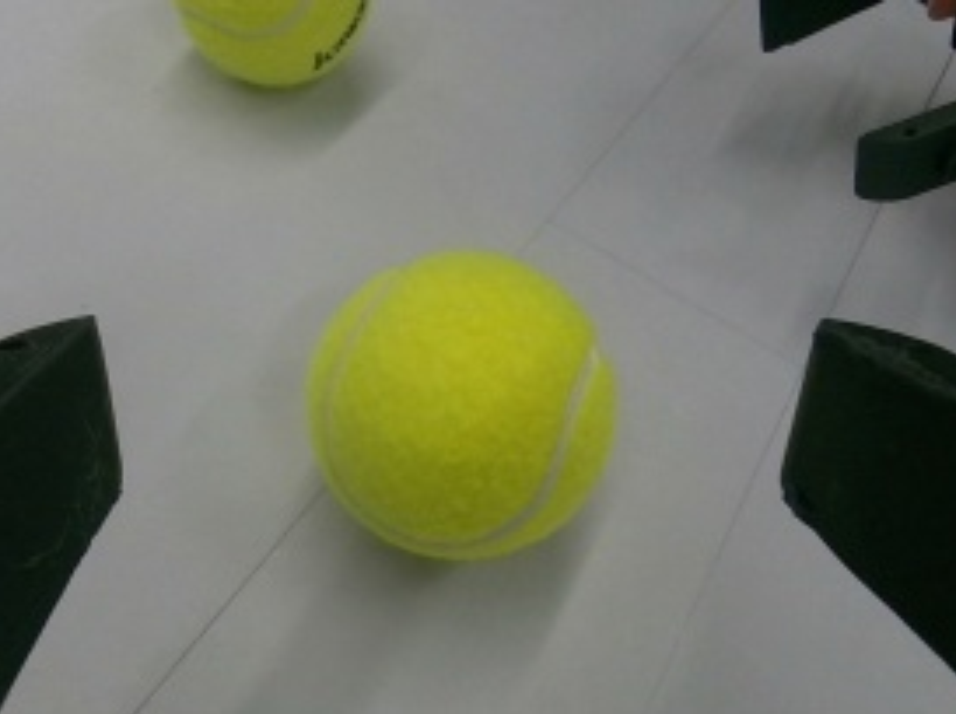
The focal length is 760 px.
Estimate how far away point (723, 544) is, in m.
0.196
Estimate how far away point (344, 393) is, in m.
0.145
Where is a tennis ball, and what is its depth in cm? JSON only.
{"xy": [460, 376], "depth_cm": 13.7}
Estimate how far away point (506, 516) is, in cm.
14.5
